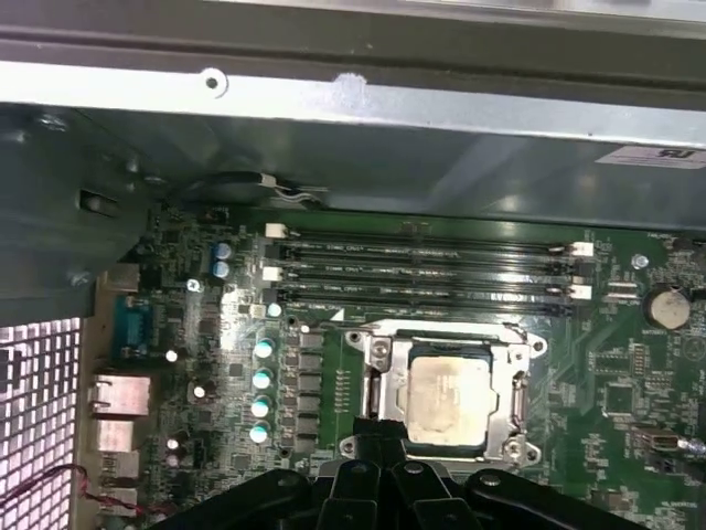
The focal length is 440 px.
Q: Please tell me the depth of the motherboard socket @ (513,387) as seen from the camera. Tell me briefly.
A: The z-distance from the camera to the motherboard socket @ (513,387) is 0.221 meters.
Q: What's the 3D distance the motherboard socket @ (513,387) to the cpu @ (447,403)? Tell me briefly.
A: As the crow flies, the motherboard socket @ (513,387) to the cpu @ (447,403) is 0.035 meters.
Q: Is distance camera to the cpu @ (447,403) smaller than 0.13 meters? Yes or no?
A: no
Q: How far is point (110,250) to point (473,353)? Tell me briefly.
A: The real-world distance between point (110,250) and point (473,353) is approximately 0.170 meters.
